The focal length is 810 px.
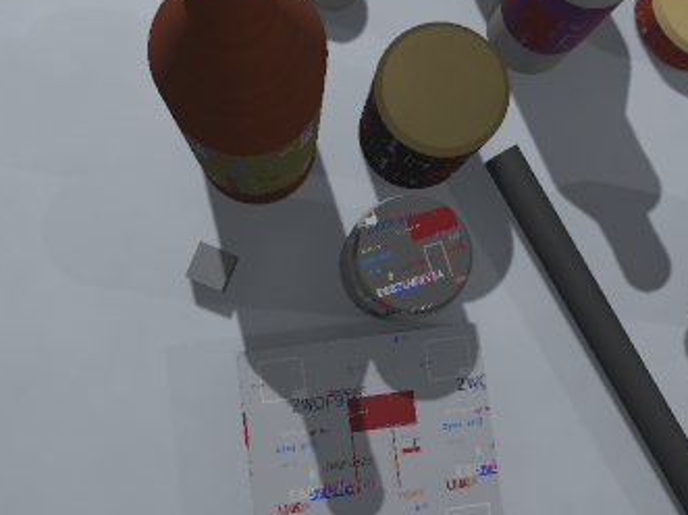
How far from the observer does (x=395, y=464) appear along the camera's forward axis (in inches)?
19.53

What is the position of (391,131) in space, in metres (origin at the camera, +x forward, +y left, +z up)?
(0.430, -0.026, 0.066)

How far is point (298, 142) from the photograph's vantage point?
0.394 m

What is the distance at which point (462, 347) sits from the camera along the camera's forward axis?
505mm

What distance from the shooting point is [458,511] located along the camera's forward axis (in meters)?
0.496

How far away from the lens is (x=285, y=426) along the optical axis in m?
0.494

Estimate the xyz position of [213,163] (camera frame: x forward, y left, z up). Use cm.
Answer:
(41.6, 6.6, 4.8)

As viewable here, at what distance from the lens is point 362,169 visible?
53.6 centimetres

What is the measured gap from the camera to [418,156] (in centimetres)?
44.0

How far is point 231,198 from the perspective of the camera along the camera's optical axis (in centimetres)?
52.5

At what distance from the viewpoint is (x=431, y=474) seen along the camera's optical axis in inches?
19.56
